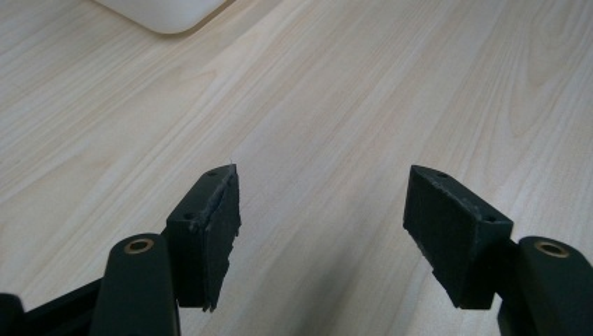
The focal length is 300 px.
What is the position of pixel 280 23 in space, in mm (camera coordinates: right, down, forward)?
(-11, -101, 211)

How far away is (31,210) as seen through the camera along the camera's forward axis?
0.490 feet

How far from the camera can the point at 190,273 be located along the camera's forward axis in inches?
2.76

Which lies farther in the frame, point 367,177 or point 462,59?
point 462,59

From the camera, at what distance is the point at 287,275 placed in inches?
5.23

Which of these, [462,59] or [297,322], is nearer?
[297,322]

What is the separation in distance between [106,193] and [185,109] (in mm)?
61

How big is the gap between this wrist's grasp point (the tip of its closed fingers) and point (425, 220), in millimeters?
39

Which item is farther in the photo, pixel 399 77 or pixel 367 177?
pixel 399 77

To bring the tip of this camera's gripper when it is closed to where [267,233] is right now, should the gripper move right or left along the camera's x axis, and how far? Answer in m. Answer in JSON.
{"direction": "left", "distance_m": 0.023}

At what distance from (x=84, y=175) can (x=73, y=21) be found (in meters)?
0.134

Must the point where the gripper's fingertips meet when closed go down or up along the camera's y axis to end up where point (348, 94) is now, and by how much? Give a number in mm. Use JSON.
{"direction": "up", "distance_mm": 51}

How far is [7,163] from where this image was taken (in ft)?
0.533

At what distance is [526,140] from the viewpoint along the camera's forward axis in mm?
162

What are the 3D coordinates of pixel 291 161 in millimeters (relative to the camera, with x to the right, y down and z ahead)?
(-3, -3, 159)

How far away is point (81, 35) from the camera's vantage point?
210 mm

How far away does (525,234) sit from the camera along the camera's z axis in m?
0.138

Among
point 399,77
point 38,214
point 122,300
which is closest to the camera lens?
point 122,300

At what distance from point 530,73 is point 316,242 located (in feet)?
0.555

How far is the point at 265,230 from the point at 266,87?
0.289 ft

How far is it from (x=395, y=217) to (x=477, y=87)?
10.1cm

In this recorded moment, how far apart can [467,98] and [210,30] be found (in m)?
0.172

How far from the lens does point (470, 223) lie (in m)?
0.069

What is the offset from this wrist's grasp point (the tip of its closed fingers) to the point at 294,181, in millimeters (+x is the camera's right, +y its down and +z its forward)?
(-11, -1, 40)

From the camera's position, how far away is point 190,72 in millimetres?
191

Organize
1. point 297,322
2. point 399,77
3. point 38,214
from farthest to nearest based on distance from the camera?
point 399,77 → point 38,214 → point 297,322

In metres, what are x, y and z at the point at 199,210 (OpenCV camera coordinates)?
(-0.023, 0.010, 0.073)
